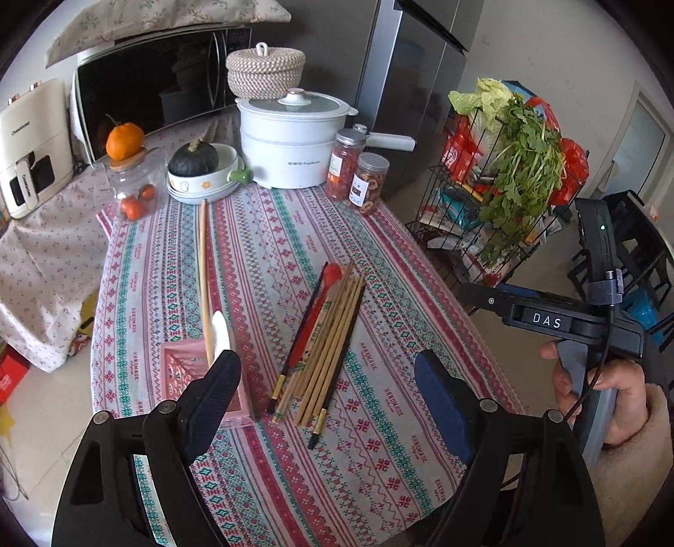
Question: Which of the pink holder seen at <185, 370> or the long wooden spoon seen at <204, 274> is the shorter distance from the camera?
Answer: The pink holder.

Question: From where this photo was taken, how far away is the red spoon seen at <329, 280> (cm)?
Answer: 40 centimetres.

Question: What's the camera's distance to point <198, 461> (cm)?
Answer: 22 centimetres.

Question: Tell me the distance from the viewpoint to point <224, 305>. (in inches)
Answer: 14 inches.

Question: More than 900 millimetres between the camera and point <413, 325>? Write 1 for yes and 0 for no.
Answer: 0

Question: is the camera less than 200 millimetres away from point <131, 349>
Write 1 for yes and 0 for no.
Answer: 0

